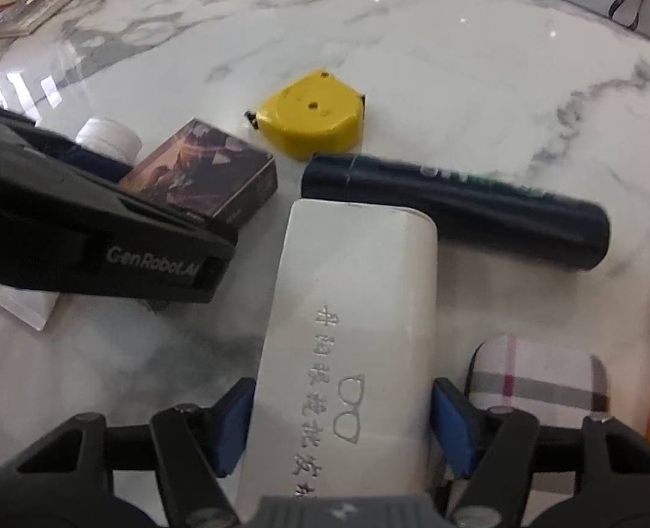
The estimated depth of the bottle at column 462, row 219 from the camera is 17.4 cm.
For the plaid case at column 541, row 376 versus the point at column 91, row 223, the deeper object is the plaid case at column 541, row 376.
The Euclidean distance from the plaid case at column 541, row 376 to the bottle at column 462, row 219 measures 6.8 cm.
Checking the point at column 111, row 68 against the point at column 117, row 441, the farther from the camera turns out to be the point at column 111, row 68.
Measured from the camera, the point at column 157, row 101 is 26.3 cm away.
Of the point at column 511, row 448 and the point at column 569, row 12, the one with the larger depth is the point at column 569, row 12.
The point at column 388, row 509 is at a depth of 6.1 cm.
